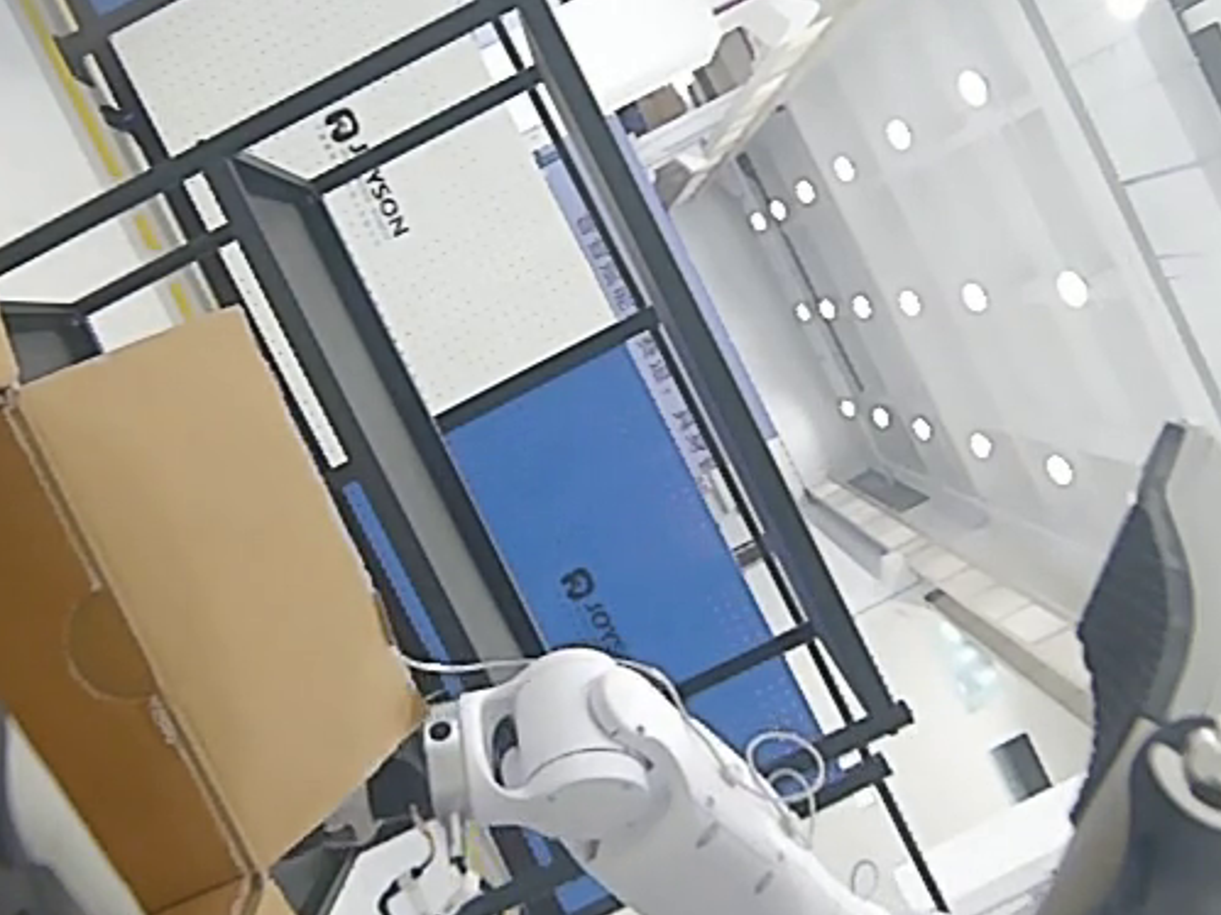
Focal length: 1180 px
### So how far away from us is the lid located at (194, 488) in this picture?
51.6cm

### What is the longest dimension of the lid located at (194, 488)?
22.6cm

